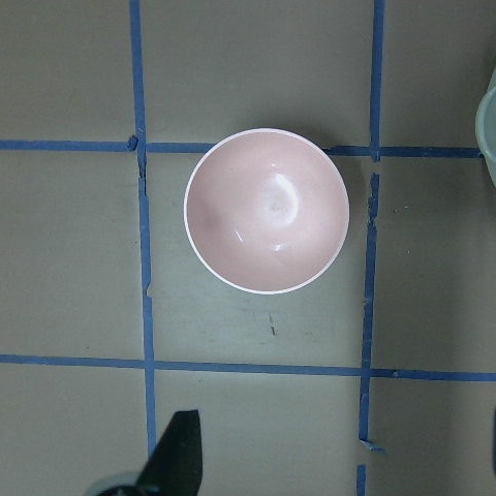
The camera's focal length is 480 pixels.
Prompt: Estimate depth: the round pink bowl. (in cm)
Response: 49.1 centimeters.

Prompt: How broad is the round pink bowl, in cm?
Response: 14.8 centimeters.

